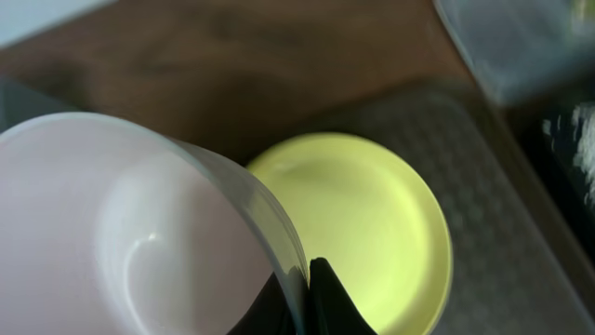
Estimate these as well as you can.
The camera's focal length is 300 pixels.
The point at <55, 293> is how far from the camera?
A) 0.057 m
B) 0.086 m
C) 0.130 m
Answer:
C
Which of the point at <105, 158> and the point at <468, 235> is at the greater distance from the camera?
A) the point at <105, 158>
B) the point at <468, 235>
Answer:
B
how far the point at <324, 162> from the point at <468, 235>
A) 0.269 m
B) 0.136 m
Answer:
B
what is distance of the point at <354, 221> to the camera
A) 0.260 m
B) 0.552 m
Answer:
A
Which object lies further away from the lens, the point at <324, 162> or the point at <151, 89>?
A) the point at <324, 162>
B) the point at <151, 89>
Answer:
B
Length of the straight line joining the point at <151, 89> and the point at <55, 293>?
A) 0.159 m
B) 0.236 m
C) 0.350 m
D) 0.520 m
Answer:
B
